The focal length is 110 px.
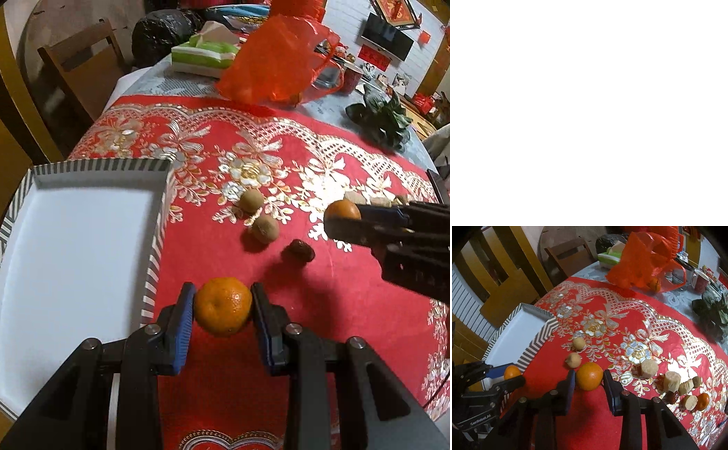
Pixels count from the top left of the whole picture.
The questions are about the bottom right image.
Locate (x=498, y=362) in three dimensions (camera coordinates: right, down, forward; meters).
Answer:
(-0.309, 0.062, 0.261)

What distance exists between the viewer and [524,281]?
1.710 feet

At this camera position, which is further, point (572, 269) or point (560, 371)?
point (572, 269)

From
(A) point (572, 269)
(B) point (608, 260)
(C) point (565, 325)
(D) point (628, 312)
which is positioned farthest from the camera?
(A) point (572, 269)

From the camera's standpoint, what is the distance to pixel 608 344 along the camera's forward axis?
20.4 cm

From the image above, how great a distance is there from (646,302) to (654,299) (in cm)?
3.7

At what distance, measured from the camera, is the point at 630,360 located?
179 mm

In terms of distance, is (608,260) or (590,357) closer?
(590,357)

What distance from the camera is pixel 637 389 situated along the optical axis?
0.152 m

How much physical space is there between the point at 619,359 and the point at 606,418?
0.353 ft

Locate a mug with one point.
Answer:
(700, 281)

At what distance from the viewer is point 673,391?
115 mm

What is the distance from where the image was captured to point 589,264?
2.450 ft

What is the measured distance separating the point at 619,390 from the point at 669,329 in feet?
0.647

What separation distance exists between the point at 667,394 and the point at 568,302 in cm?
33.3

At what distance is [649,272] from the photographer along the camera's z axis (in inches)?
6.09

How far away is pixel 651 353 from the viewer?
6.84 inches

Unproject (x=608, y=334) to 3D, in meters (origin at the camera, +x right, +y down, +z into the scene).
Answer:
(0.042, -0.022, 0.214)
